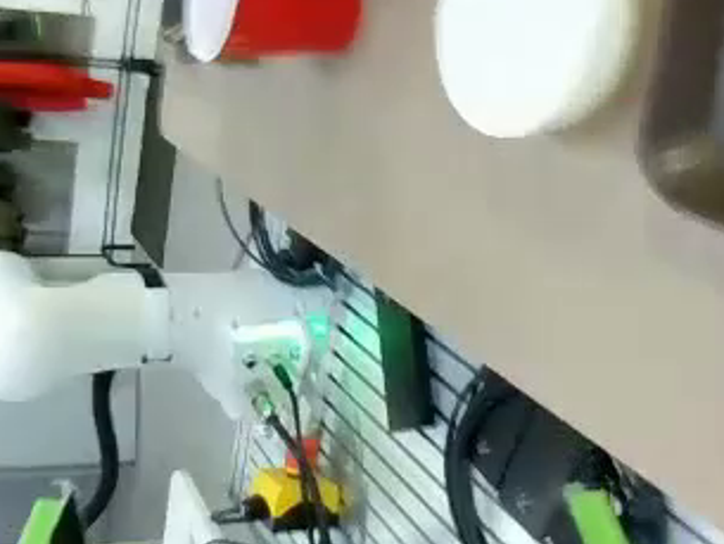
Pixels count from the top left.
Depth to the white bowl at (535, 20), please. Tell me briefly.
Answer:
About 367 mm from the camera.
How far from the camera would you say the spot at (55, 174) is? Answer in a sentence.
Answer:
I'd estimate 3944 mm.
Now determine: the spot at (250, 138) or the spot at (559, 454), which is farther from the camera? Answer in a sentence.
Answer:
It would be the spot at (250, 138).
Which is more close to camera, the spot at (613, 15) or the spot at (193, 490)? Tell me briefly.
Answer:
The spot at (613, 15), by the look of it.
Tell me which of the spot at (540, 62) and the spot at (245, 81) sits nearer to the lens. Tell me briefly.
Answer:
Closer: the spot at (540, 62)
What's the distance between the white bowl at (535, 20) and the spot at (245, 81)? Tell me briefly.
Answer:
Estimated: 488 mm.
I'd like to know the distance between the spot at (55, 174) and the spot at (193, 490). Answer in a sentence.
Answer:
I'd say 3098 mm.
